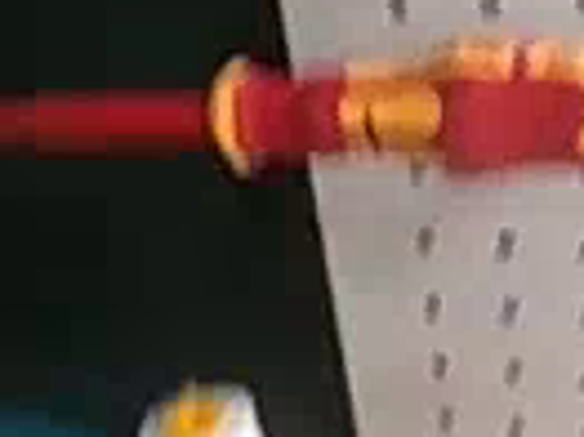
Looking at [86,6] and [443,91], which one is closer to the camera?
[443,91]

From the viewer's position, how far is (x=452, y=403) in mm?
386

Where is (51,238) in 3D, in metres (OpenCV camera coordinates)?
(-0.104, 0.009, 0.427)

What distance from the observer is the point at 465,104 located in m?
0.221

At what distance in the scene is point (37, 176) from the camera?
41.0 centimetres

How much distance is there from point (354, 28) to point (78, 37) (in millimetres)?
112

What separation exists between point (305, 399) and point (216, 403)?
8.5cm

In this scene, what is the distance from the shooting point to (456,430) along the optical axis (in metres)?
0.393

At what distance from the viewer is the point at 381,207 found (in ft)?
1.138

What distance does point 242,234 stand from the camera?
39.3cm

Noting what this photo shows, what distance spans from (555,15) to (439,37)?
0.120ft

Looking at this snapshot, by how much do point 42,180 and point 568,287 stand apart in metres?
0.217

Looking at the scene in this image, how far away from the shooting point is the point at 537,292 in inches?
13.55

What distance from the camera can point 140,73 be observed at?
367 mm

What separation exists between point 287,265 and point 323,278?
0.051 feet

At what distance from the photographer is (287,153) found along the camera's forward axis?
0.249 m

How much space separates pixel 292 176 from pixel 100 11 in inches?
3.60

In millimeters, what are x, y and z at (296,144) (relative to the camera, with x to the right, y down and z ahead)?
(2, -18, 245)

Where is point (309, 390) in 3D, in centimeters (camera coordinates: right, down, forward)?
(0.9, 7.7, 43.1)
